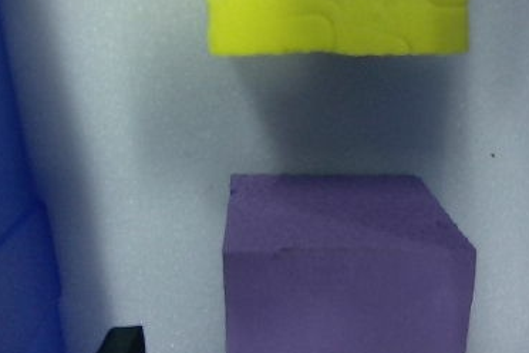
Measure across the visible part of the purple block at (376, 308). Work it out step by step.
True span ≈ 5.9 cm
Endpoints: (225, 308), (469, 308)
Span in pixels = 469 − 225 = 244 px
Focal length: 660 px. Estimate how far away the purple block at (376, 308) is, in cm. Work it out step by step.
Distance from the camera = focal length × true span ÷ span in pixels = 660 × 5.9 ÷ 244 = 16.0 cm
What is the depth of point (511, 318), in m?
0.227
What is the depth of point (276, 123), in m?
0.211
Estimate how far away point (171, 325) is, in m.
0.219
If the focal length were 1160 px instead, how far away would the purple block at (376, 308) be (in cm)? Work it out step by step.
Distance from the camera = focal length × true span ÷ span in pixels = 1160 × 5.9 ÷ 244 = 28.0 cm
